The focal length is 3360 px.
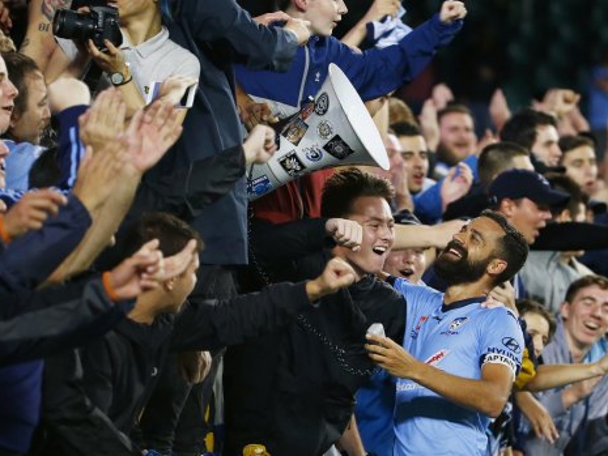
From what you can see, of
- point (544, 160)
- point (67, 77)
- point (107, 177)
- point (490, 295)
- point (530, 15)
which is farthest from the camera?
point (530, 15)

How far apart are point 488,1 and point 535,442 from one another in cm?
1376

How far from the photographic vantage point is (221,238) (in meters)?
10.8

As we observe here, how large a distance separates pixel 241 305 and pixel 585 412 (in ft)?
21.2

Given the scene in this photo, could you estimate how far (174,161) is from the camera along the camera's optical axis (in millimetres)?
10879

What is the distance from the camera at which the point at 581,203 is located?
1724 cm

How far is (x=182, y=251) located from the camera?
8.66 m

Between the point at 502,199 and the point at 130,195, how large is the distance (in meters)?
6.50

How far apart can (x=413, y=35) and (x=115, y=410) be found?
3.97 m

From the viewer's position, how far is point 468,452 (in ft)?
38.4

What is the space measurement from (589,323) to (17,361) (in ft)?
26.8

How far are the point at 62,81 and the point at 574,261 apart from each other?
7.40 metres

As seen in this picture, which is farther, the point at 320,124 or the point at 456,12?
the point at 456,12

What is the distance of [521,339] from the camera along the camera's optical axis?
38.5 feet

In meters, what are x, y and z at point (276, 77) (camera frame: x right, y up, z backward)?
(-0.10, 0.57, -12.80)

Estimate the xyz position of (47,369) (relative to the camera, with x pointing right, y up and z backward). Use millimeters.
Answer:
(-690, -380, -9047)

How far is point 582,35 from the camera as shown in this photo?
29.2 metres

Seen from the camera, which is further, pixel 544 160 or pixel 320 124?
pixel 544 160

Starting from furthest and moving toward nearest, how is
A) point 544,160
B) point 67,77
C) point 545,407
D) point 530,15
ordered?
point 530,15 → point 544,160 → point 545,407 → point 67,77

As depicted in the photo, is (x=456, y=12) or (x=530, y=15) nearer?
(x=456, y=12)

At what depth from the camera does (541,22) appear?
29.2 metres

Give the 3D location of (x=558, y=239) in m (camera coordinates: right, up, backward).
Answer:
(1.17, -0.05, -15.40)

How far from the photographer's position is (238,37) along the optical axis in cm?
1076
